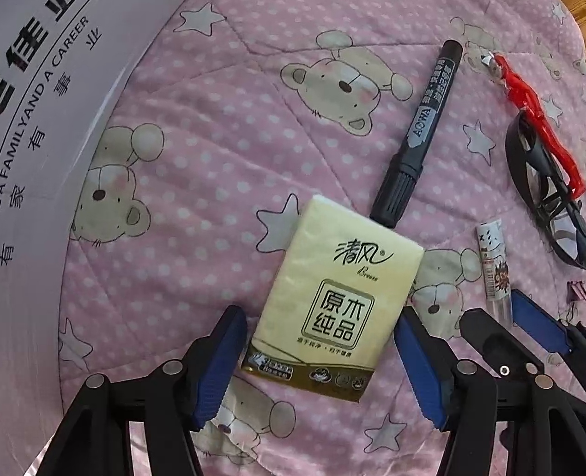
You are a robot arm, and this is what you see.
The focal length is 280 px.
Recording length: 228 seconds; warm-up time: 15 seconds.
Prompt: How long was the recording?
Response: 228 seconds

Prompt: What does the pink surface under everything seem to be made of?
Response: It seems to be made of soft fabric.

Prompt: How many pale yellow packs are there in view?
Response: Just one

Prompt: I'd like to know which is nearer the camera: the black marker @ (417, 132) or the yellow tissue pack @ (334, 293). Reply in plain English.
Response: the yellow tissue pack

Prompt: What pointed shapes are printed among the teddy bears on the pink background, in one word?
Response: Stars

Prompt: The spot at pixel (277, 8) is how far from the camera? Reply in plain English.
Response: I'd estimate 122 mm.

